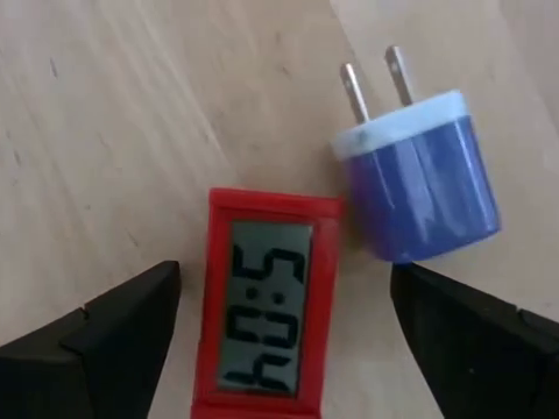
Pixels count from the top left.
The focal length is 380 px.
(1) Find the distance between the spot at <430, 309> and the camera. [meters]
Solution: 0.090 meters.
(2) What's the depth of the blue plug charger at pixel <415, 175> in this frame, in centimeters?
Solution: 9.0 centimeters.
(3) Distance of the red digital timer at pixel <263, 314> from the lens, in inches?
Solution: 4.0 inches.
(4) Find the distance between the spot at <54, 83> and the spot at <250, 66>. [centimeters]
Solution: 6.0 centimeters.
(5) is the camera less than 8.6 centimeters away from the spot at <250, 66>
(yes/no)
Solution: No.
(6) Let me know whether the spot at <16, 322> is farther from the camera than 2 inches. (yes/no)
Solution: Yes.
